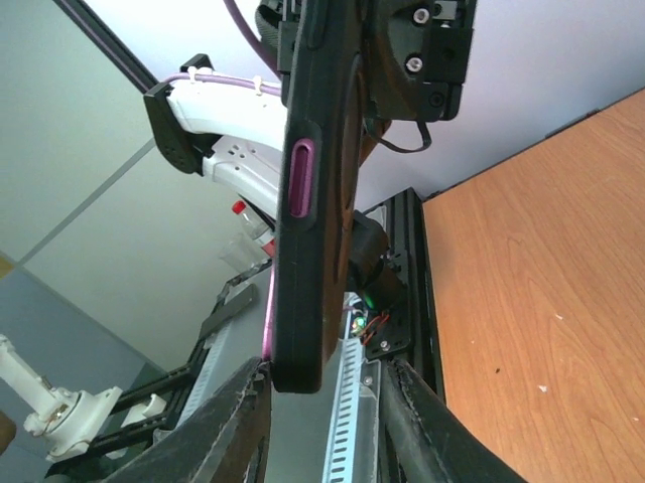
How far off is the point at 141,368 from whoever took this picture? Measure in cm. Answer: 291.3 cm
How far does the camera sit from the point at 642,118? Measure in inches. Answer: 21.0 in
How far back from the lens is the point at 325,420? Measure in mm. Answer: 506 mm
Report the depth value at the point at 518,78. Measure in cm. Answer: 66.5 cm
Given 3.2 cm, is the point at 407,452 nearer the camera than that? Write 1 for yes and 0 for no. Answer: 0
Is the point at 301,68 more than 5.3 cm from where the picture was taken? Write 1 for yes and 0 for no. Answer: 1
